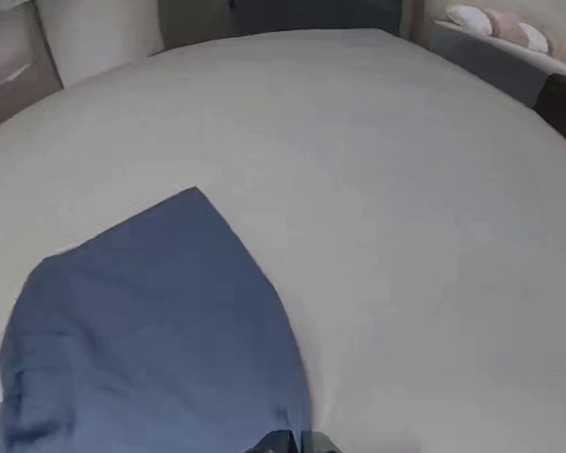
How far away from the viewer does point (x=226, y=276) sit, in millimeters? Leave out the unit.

156

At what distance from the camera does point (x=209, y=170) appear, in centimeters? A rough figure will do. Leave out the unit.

26

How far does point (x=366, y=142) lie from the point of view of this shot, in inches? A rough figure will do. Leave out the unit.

11

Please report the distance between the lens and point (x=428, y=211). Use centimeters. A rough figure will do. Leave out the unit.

20

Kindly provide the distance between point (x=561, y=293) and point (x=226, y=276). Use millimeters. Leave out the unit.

210

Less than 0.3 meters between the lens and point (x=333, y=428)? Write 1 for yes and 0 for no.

1

